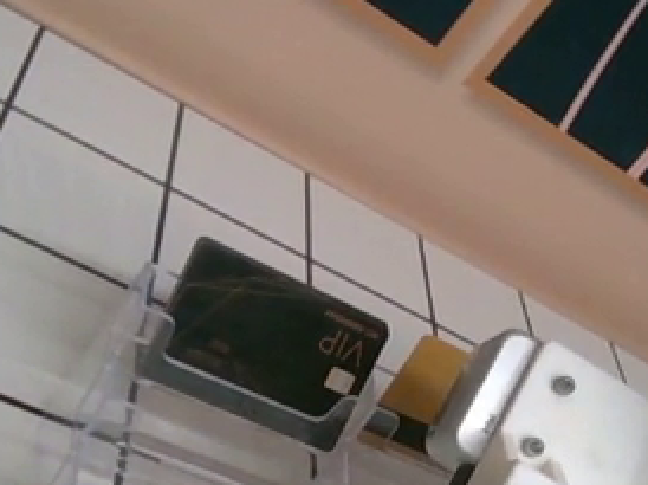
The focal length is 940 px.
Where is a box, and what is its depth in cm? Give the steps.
Pixel: (422, 384)
Edge pixels: (395, 445), (440, 339)
Size in pixels = sqrt((440 - 395)^2 + (445 - 339)^2) = 115 px
Physical size ≈ 4.9 cm
Distance = focal length * physical size / size in pixels = 940 * 4.9 / 115 = 40.1 cm
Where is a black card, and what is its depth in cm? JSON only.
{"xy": [263, 332], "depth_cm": 34.6}
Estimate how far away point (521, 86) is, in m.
0.646
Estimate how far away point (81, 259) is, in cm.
46.7
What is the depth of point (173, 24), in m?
0.616
